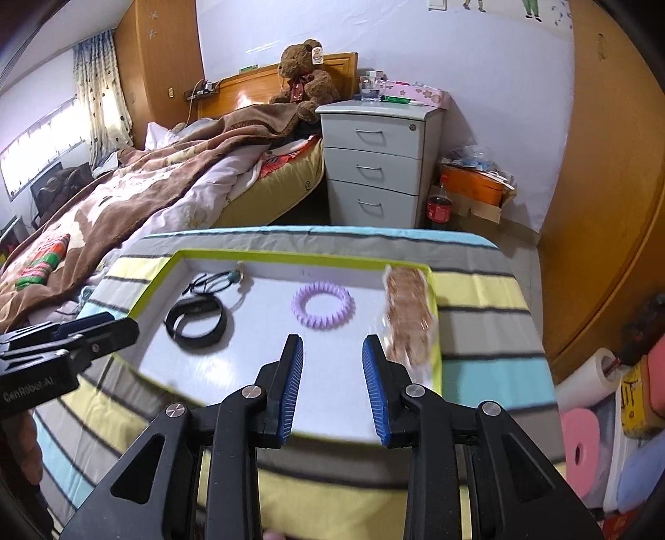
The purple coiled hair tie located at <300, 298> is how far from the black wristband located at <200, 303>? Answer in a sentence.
I get 0.099 m.

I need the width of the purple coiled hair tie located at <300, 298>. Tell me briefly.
0.054 m, roughly.

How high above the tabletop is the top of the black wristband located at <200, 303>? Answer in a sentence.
Its top is 0.020 m up.

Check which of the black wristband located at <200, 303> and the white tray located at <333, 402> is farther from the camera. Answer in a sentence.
That would be the black wristband.

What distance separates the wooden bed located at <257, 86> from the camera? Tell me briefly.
1.256 m or so.

